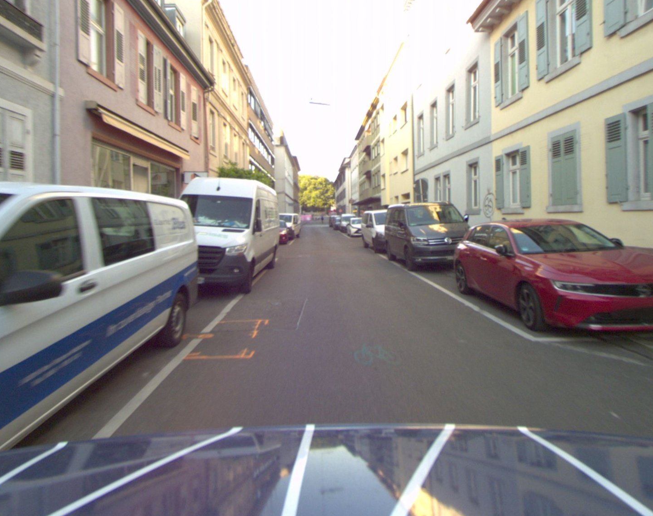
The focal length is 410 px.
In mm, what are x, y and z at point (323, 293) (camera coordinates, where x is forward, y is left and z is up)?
(9291, 92, -766)

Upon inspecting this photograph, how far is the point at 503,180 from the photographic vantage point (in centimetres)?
1363

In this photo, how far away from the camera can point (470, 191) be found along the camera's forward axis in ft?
55.1

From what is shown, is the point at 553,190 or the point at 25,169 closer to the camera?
the point at 25,169

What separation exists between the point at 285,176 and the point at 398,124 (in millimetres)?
43492

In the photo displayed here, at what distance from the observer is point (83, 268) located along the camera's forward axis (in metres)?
3.12

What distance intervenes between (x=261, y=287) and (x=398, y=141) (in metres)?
22.6

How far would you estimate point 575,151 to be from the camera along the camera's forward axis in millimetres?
9803

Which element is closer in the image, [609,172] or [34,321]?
[34,321]

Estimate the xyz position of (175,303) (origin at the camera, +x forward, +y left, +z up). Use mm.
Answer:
(5380, 1969, -583)

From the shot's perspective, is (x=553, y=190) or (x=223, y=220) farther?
(x=553, y=190)

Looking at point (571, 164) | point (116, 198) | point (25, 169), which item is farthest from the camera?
point (116, 198)

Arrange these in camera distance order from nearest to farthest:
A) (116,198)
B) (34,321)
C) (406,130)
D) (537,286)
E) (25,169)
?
1. (34,321)
2. (537,286)
3. (25,169)
4. (116,198)
5. (406,130)

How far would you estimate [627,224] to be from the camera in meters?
8.41

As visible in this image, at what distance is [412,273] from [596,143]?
208 inches

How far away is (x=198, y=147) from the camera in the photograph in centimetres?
1835

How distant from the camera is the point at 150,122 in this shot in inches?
505

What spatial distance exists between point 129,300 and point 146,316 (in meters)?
0.46

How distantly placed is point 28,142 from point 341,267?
30.0 ft

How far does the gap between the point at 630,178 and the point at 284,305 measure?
721 centimetres

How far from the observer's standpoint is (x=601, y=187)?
9.06m

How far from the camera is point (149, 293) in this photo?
165 inches

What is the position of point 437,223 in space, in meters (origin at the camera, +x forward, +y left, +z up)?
(13.22, -3.48, 1.13)
